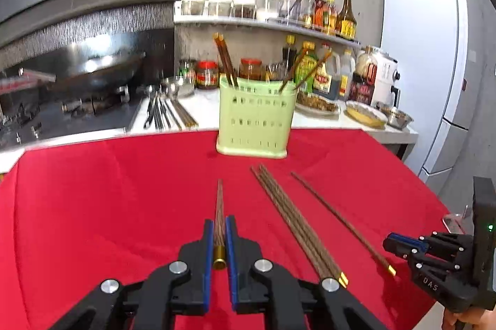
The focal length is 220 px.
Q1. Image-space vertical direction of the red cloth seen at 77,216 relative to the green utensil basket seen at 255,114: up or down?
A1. down

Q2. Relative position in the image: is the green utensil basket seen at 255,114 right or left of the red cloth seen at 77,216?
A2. right

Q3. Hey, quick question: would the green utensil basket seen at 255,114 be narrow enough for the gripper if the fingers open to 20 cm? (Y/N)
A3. Y

